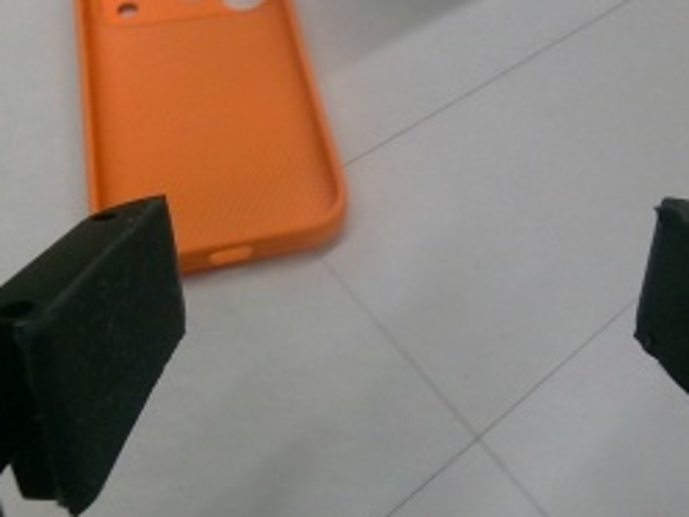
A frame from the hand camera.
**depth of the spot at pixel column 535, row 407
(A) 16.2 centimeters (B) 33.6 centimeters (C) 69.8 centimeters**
A

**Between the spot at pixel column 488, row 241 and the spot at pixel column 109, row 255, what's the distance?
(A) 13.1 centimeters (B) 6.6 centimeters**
A

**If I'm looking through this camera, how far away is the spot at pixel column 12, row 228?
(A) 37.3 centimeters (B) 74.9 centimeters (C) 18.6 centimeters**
C

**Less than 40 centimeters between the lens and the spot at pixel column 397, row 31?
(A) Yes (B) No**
A

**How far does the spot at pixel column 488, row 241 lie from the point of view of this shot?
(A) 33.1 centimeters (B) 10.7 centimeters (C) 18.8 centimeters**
C

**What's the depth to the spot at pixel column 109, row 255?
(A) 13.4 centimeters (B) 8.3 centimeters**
B

